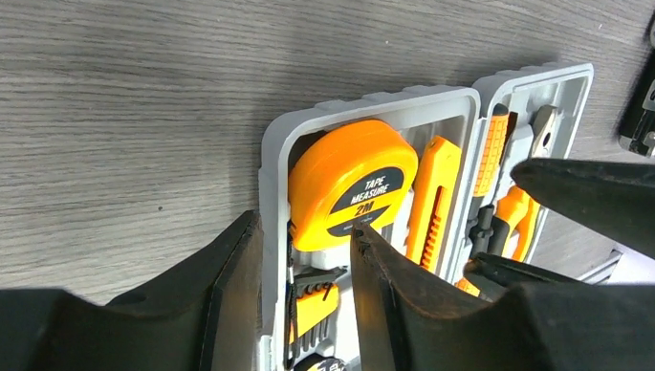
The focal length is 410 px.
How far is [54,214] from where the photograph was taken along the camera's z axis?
13.2 cm

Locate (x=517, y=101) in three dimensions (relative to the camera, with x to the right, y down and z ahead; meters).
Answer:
(0.115, -0.051, 0.253)

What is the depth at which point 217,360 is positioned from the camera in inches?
3.07

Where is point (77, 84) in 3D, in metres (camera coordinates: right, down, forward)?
(-0.075, -0.030, 0.121)

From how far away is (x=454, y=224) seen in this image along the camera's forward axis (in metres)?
0.251

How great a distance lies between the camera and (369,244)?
115 millimetres

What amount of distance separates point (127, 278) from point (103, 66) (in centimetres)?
8.2

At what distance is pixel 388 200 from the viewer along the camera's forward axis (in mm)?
187

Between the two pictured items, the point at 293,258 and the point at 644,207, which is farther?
the point at 293,258

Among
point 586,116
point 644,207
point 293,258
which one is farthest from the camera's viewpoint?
point 586,116

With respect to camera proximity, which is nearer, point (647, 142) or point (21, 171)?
point (21, 171)

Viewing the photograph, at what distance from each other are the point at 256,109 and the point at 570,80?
0.228m

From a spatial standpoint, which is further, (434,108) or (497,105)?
(497,105)

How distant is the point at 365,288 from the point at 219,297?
0.040 meters

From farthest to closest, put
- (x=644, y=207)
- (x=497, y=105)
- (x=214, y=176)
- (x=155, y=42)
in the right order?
(x=497, y=105)
(x=214, y=176)
(x=155, y=42)
(x=644, y=207)

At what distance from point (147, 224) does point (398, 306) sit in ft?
0.375

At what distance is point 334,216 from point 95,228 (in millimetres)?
88

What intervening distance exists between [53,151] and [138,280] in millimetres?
62

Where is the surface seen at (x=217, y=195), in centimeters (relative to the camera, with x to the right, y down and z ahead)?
(-4.5, 0.4, 16.8)

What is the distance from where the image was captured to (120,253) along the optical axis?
152mm

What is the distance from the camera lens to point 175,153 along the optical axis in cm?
14.9

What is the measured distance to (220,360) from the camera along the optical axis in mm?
81

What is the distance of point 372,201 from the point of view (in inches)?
7.04
